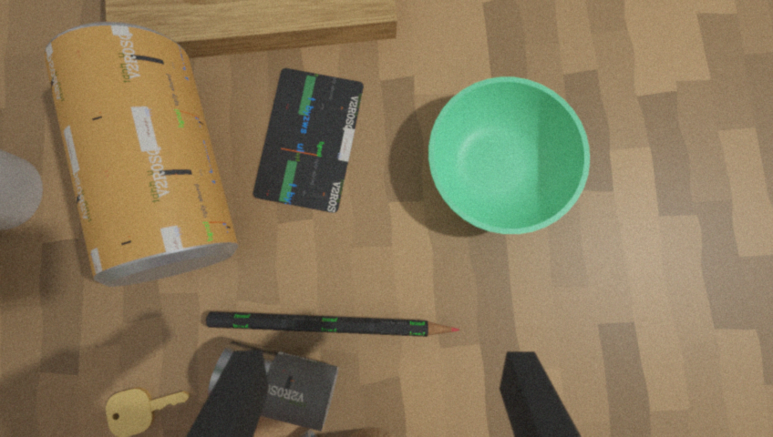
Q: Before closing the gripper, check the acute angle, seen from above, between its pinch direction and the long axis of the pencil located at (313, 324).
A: 2 degrees
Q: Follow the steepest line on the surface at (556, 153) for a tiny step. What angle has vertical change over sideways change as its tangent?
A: 53 degrees
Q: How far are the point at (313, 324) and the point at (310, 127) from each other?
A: 12 cm
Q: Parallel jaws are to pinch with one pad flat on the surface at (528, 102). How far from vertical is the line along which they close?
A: 60 degrees
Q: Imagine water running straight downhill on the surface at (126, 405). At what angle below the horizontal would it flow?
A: 0 degrees
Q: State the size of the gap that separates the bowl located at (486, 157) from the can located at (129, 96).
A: 11 cm
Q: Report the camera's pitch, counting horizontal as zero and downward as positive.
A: 84 degrees
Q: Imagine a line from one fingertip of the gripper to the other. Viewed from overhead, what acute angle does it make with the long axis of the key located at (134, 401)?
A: 15 degrees
